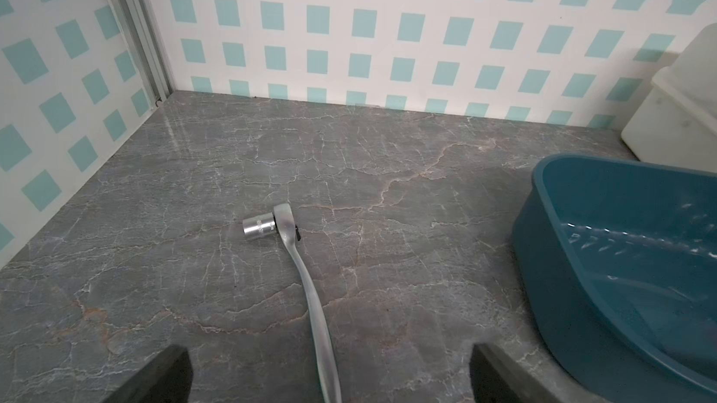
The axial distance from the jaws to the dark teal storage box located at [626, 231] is 156 mm.
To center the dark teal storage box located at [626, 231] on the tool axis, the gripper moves 268 mm to the right and 54 mm down.
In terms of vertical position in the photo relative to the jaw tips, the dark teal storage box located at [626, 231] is further up.
